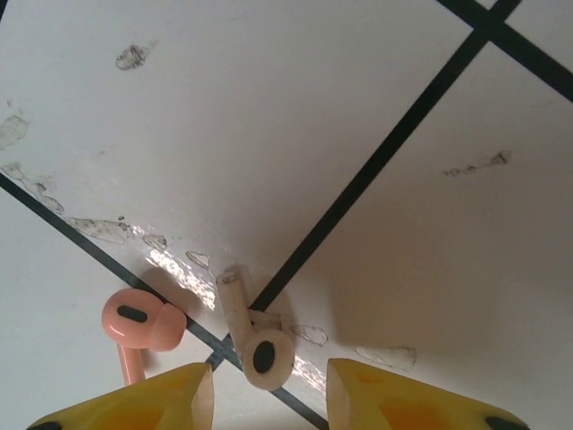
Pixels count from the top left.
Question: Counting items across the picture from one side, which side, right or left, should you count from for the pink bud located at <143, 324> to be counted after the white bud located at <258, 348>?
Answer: Right

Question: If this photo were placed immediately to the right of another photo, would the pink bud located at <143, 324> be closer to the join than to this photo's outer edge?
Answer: Yes

